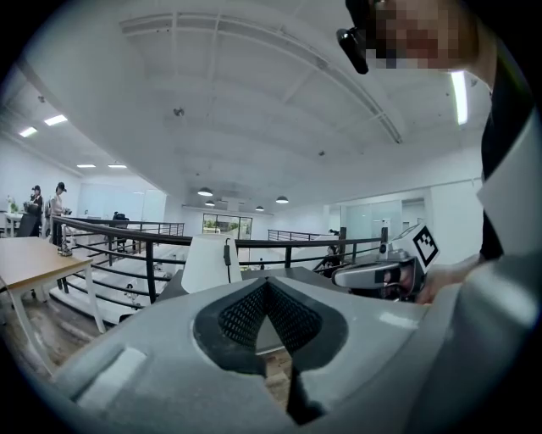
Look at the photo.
Tell me how far into the scene the surface at <348, 236> sits, measured from the camera. Tell me briefly.
Its depth is about 534 centimeters.
What's the depth of the lamp at <208, 263> in this frame? Tell me briefly.
I'd say 35 centimeters.
how far away is the surface at <230, 230> from the lamp at <208, 263>
Tell me briefly.
The distance is about 662 centimeters.
Along the viewing direction, how far away is the surface at <384, 191>? Tell me briefly.
About 286 centimeters from the camera.
From where the camera stands, is the surface at <220, 102> or the surface at <235, 119> closer? Tell me briefly.
That would be the surface at <220, 102>.
